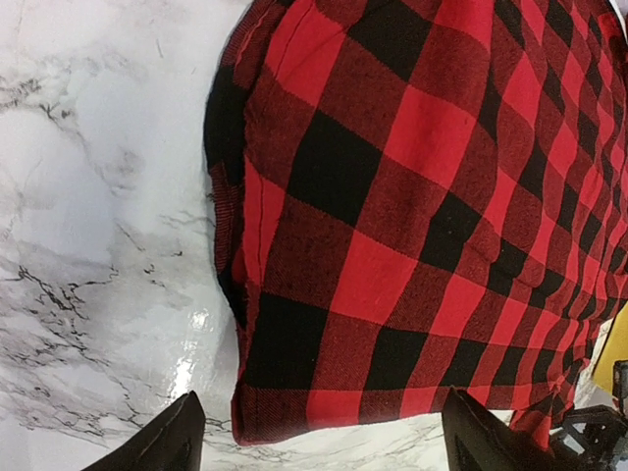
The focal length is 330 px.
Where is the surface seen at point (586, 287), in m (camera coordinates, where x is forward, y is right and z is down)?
(0.297, 0.310, 0.052)

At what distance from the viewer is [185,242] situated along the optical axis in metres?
0.126

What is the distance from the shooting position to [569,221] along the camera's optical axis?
0.244 meters

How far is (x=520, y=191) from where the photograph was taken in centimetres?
19.6

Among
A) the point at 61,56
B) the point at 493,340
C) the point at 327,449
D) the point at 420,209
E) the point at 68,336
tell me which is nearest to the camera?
the point at 61,56

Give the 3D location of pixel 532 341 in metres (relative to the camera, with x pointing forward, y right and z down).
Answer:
(0.265, 0.205, 0.096)

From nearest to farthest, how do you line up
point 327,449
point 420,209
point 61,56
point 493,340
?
1. point 61,56
2. point 420,209
3. point 327,449
4. point 493,340

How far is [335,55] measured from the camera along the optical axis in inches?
4.91

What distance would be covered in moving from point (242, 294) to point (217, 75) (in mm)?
88

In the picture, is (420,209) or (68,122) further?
(420,209)

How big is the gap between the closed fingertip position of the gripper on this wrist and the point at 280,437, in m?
0.055

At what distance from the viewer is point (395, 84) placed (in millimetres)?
139

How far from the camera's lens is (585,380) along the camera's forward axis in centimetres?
44.6

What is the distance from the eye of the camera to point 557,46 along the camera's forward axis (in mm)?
197

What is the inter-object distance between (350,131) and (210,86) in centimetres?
6.2

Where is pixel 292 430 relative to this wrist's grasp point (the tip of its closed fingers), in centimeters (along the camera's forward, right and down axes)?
(4.3, -1.4, 3.4)

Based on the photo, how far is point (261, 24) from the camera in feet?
0.363

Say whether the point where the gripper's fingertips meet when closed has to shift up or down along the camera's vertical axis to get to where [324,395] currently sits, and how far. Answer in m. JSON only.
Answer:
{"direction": "down", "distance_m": 0.022}

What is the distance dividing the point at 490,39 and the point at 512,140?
6.7cm

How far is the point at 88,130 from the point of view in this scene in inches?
3.92

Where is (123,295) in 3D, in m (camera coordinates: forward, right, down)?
(0.118, -0.081, 0.022)

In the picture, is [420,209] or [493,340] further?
[493,340]

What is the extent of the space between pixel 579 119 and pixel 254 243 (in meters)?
0.303

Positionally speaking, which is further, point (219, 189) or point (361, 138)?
point (361, 138)

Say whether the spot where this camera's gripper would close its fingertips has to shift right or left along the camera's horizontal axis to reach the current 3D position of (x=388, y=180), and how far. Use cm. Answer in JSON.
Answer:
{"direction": "right", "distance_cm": 3.0}

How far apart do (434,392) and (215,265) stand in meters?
0.173

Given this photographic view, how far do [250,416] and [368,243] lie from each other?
0.304 ft
